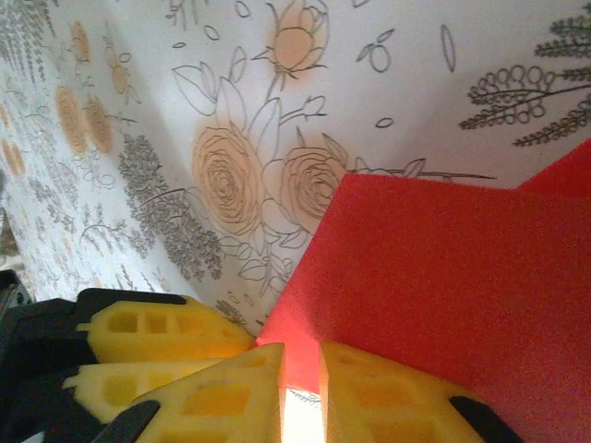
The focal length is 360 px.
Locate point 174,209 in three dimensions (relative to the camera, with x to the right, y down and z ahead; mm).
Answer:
(-54, -5, 159)

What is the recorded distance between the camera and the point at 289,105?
0.098 metres

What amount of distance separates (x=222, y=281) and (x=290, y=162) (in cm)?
6.9

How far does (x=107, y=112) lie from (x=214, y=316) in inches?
4.48

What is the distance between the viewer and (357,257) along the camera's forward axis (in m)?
0.078

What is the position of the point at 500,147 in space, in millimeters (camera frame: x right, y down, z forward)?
(38, -14, 67)

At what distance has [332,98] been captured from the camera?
0.288 feet

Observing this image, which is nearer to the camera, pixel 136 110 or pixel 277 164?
pixel 277 164

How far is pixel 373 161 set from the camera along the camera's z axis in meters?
0.086

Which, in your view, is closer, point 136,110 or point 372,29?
point 372,29

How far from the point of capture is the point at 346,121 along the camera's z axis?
87 millimetres

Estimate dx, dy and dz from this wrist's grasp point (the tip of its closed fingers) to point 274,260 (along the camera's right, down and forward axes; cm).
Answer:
(-0.9, -2.2, 2.9)

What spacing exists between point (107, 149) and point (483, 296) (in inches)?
7.56

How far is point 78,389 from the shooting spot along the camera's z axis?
0.334ft

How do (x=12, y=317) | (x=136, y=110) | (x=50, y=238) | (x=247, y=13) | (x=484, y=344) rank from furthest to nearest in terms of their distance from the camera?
(x=50, y=238) > (x=136, y=110) > (x=12, y=317) > (x=247, y=13) > (x=484, y=344)

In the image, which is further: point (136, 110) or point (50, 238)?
point (50, 238)

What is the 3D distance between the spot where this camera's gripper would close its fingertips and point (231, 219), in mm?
59

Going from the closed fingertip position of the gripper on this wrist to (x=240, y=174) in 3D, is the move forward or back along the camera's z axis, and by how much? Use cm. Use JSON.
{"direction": "forward", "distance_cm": 2.8}

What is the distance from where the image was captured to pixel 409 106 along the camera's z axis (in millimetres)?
76

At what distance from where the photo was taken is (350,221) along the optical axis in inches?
3.09

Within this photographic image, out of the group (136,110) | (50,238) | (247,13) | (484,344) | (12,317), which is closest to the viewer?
(484,344)

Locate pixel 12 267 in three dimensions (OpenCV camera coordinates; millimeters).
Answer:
(-465, 75, 579)

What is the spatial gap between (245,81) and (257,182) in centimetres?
3.1

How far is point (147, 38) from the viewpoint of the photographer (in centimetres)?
13.4

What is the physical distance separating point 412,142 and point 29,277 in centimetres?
62.3

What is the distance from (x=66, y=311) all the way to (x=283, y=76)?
108mm

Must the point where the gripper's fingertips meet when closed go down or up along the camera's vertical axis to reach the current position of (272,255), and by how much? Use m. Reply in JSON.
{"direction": "up", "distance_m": 0.024}
